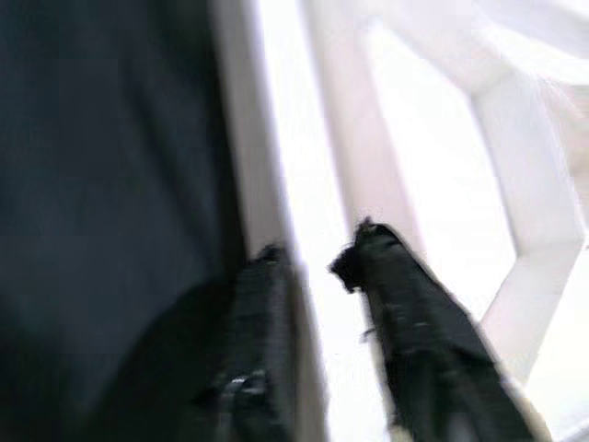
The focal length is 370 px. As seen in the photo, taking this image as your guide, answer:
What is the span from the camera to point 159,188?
120mm

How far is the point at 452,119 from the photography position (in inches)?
10.03

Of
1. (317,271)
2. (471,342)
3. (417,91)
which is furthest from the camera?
(417,91)

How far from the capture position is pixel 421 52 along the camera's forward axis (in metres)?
0.243

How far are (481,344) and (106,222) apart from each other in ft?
0.323

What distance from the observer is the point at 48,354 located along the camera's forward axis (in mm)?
90

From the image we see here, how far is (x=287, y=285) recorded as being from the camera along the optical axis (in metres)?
0.088

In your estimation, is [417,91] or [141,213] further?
[417,91]

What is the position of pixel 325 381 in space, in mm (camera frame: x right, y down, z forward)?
(7, 39, 88)

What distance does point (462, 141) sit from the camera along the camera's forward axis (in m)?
0.256

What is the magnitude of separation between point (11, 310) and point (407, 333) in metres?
0.090

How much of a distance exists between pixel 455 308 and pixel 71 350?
90 mm

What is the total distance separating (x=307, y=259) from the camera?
94 mm

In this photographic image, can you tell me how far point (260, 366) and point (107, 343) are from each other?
0.057 metres

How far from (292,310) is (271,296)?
16 millimetres

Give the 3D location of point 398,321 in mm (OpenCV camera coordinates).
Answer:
(18, 18, 65)

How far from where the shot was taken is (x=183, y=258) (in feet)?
0.386

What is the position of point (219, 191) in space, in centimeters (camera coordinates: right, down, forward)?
(-2.7, -0.9, 13.3)

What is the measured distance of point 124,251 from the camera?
4.22 inches

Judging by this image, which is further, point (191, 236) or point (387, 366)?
point (191, 236)

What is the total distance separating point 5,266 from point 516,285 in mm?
265

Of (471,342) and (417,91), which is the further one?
(417,91)

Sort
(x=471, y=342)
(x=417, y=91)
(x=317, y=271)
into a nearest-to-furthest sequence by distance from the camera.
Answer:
(x=471, y=342) → (x=317, y=271) → (x=417, y=91)
